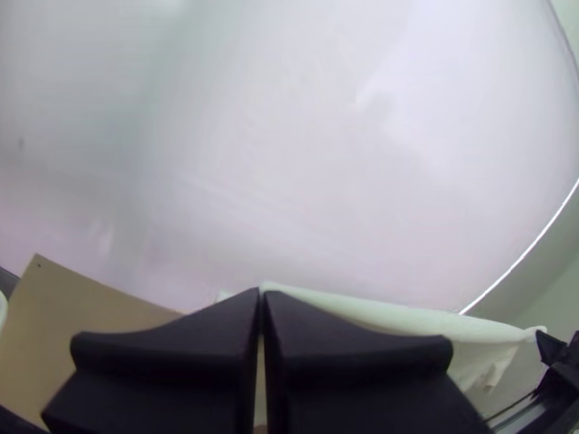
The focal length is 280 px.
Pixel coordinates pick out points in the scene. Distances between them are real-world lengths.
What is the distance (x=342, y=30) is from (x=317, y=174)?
278 mm

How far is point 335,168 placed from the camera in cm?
53.2

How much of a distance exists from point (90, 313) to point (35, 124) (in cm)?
42.6

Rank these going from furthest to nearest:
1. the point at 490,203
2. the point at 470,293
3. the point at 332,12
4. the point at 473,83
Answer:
the point at 470,293
the point at 490,203
the point at 473,83
the point at 332,12

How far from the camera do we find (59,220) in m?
0.513

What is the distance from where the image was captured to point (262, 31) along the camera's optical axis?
1.243 feet

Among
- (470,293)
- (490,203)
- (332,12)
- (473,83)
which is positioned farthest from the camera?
(470,293)

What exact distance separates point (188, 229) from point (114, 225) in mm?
182

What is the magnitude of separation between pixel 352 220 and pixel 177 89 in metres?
0.443

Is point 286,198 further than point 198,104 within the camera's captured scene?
Yes

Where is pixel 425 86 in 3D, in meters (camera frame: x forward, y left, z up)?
(0.451, -0.269, 0.251)

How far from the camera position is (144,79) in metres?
0.392

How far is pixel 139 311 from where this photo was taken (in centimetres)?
49.3

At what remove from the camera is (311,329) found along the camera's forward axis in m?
0.063

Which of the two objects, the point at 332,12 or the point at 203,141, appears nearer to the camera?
the point at 332,12

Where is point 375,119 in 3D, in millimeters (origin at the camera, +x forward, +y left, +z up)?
(484, -164, 183)

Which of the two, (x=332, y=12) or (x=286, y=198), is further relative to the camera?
(x=286, y=198)

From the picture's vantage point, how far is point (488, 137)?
0.518m

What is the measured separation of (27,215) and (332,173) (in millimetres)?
778

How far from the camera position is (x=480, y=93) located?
45.8 centimetres

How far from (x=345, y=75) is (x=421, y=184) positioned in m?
0.295

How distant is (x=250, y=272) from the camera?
0.655 meters

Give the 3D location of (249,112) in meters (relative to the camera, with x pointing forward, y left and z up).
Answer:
(0.455, 0.066, 0.181)
